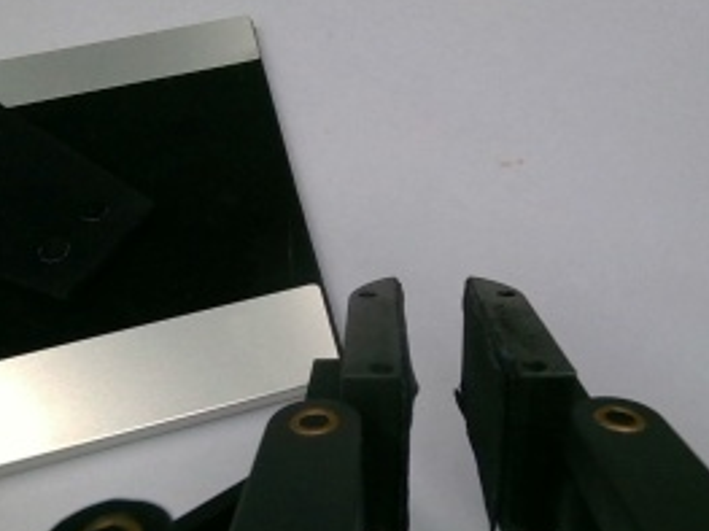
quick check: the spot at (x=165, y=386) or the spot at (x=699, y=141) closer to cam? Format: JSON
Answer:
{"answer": "spot at (x=165, y=386)"}
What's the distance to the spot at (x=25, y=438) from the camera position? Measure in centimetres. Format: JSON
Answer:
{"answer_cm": 15.2}
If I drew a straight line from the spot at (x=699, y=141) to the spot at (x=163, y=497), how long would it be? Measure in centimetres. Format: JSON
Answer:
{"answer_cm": 20.4}
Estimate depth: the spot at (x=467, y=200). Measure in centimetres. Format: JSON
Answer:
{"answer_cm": 19.0}
